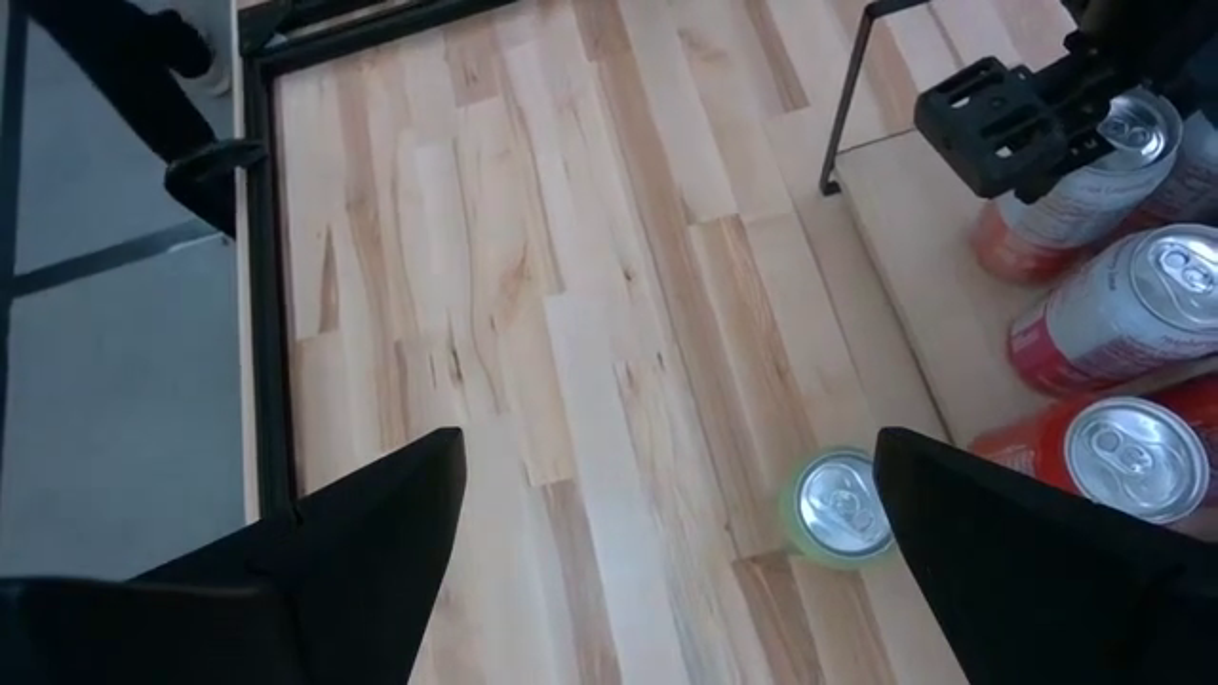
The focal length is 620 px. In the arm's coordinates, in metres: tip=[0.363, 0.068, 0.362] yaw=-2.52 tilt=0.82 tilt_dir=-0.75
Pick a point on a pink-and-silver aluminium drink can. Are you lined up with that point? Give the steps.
Pink-and-silver aluminium drink can: at (1123, 322)
Spot straight below the gripper: (739, 599)
Offset right in the picture ≈ 0.198 m
Offset up in the picture ≈ 0.109 m
Picture right, in the arm's axes = (cos(yaw), sin(yaw)) = (cos(-2.52), sin(-2.52)) = (-0.813, -0.582)
Picture up, in the arm's axes = (-sin(yaw), cos(yaw)) = (0.582, -0.813)
Move = offset right × picture right + offset up × picture up = 0.198 × (-0.813, -0.582) + 0.109 × (0.582, -0.813) = (-0.098, -0.204) m
Target = tip + move = (0.363, 0.068) + (-0.098, -0.204) = (0.265, -0.136) m
Distance to move = √((-0.098)² + (-0.204)²) = 0.226 m
Lined up (within 0.02 m)? 0.226 ≥ 0.02, so no
